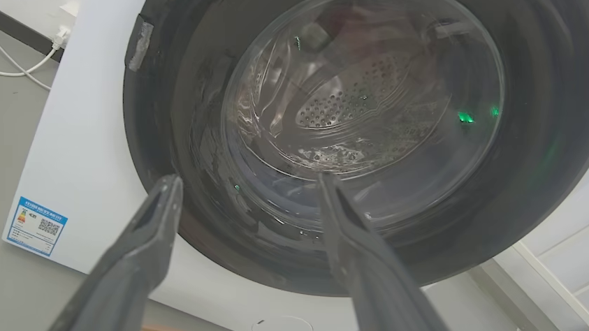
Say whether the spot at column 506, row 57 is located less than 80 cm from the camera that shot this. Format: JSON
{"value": true}
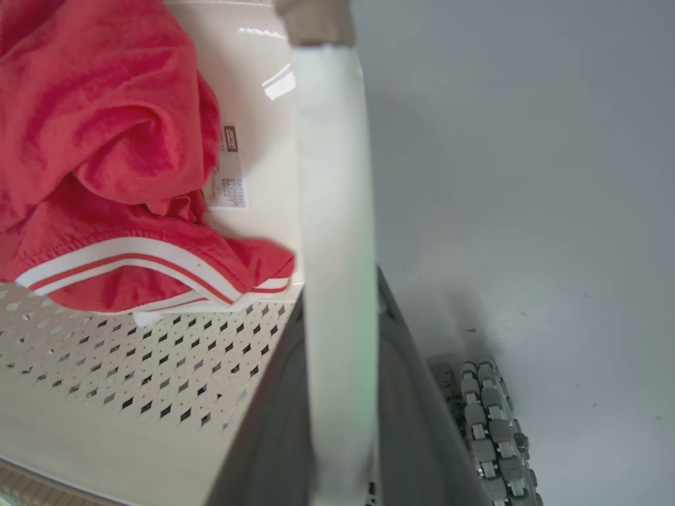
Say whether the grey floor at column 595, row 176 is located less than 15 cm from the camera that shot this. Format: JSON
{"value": false}
